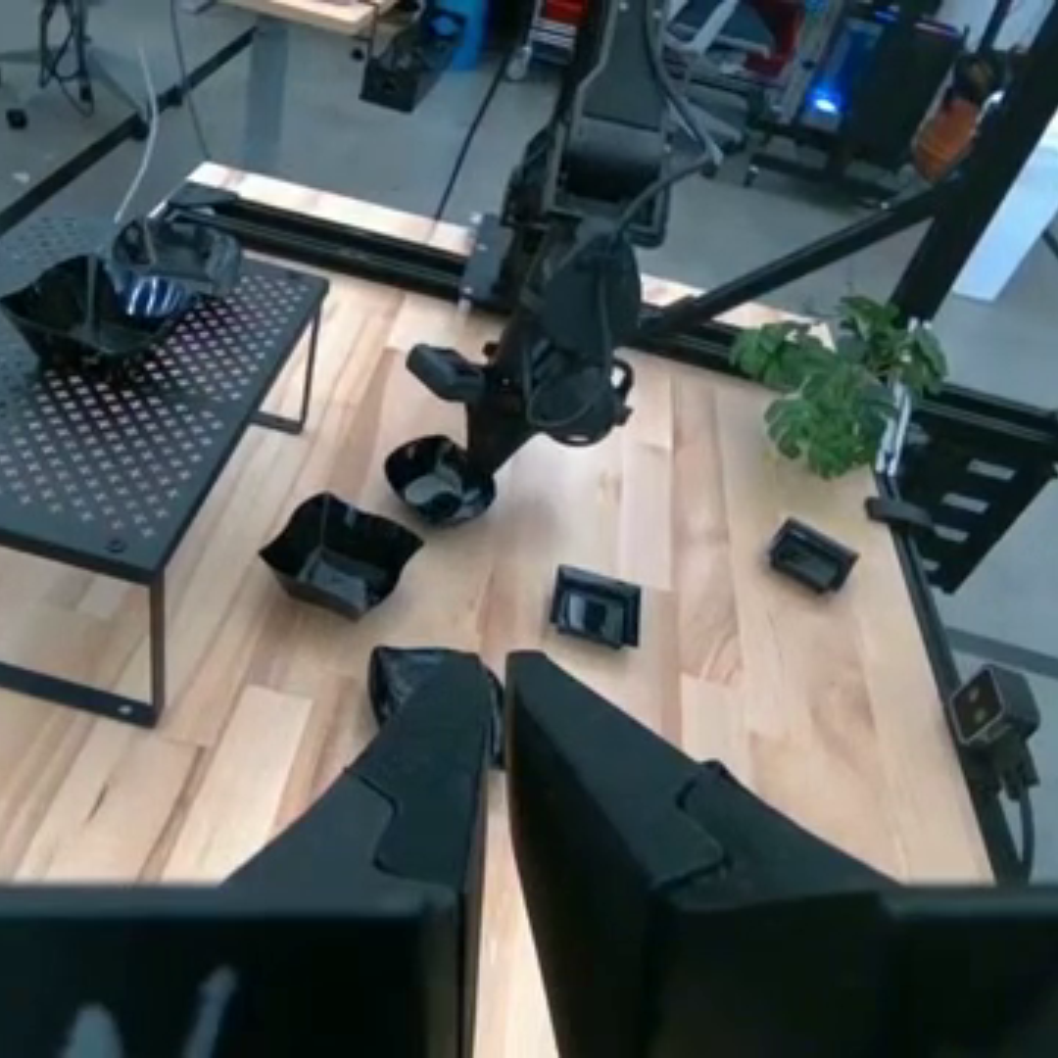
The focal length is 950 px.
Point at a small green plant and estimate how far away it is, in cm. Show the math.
Location: (839, 377)
Edges: (767, 415), (935, 344)
Apparent size = sqrt((935 - 767)^2 + (415 - 344)^2) = 182 px
Real size: about 16.3 cm
Distance from the camera = focal length * real size / apparent size = 950 * 16.3 / 182 = 85.1 cm
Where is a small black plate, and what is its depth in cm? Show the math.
Location: (592, 601)
Edges: (553, 595), (638, 620)
Apparent size = sqrt((638 - 553)^2 + (620 - 595)^2) = 89 px
Real size: about 6.1 cm
Distance from the camera = focal length * real size / apparent size = 950 * 6.1 / 89 = 65.1 cm
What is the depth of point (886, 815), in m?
0.59
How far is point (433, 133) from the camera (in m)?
3.52
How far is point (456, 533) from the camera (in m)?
0.71
